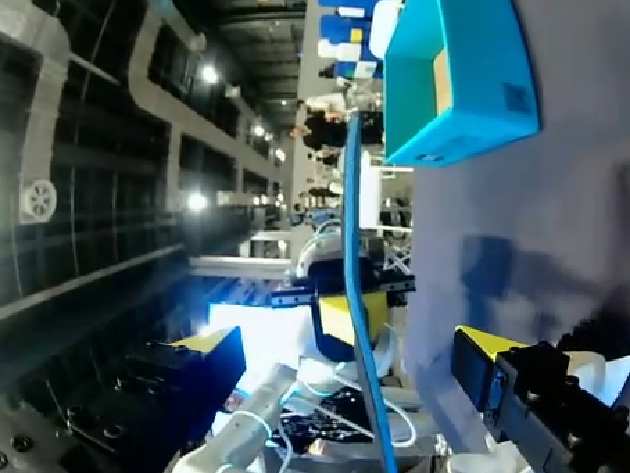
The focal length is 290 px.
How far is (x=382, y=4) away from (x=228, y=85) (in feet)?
21.995

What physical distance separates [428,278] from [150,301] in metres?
6.005

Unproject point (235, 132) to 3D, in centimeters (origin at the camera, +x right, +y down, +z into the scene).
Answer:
(-226.3, -283.5, 754.0)

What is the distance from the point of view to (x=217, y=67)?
20.695ft

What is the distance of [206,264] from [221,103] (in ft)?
13.453

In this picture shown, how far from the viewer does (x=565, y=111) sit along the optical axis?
0.748ft

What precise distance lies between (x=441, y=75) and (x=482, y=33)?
1.109 ft

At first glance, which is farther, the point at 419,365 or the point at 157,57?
the point at 157,57

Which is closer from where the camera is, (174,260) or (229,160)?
(174,260)

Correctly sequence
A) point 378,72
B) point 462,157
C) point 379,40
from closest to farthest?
point 462,157 → point 379,40 → point 378,72

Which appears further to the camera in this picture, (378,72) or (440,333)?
(378,72)

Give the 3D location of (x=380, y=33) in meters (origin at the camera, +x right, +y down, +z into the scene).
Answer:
(0.379, -1.274, 1.484)

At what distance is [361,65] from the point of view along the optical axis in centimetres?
399.6

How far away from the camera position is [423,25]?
46.5cm

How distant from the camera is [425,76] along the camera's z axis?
24.54 inches

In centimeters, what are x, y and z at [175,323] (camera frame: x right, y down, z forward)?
(-320.1, 197.9, 590.9)

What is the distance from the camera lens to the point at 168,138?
17.657ft

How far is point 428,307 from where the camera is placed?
729mm

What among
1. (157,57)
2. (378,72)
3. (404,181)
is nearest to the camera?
(404,181)

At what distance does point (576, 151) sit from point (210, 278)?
23.611 feet

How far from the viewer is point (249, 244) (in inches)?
285.11

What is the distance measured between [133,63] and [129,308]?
4572 millimetres

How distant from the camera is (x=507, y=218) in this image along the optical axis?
382 mm
